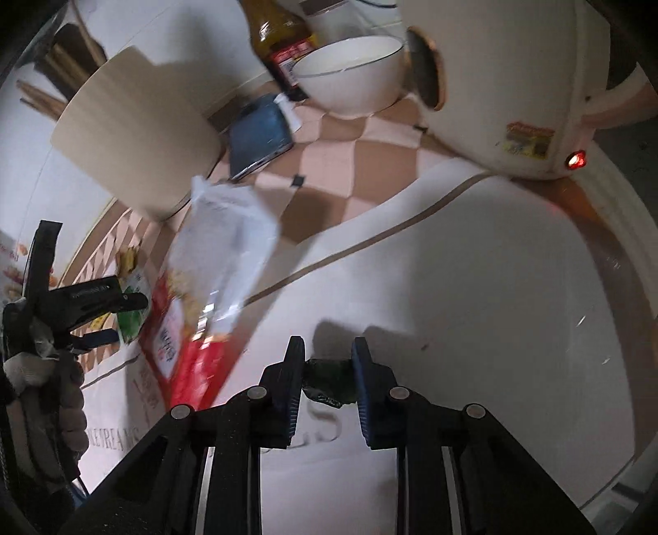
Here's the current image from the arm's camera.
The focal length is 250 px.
Looking at this photo, what's the depth of the pale round tub located at (139, 136) in cm?
Answer: 17.5 cm.
For this photo, is the red-and-white snack bag located at (205, 288) or the spot located at (329, 380) closer to the camera?
Answer: The spot located at (329, 380).
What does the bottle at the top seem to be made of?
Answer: It seems to be made of brown glass.
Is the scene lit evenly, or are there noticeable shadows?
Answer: The lighting is uneven, with noticeable shadows on the white surface and darker edges.
What's the z-distance of the checked tablecloth located at (329, 164) from the camera in cm?
Answer: 19.2 cm.
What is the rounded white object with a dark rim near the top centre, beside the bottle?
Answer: It is a white bowl.
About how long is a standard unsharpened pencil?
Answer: About 19 cm (7.5 inches)
